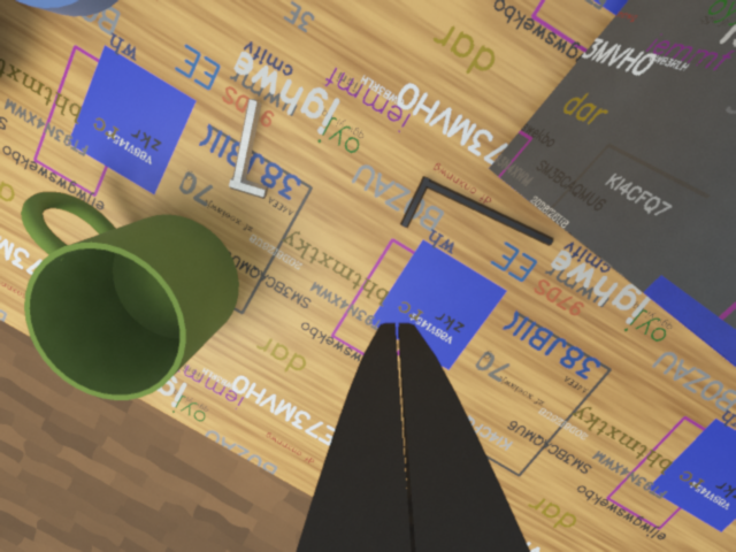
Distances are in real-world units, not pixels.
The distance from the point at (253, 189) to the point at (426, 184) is 103 millimeters.
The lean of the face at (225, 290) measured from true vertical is 0 degrees.
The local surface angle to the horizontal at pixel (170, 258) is 90 degrees.
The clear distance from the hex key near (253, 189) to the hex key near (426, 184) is 83 millimeters.
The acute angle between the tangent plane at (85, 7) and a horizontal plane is 90 degrees.
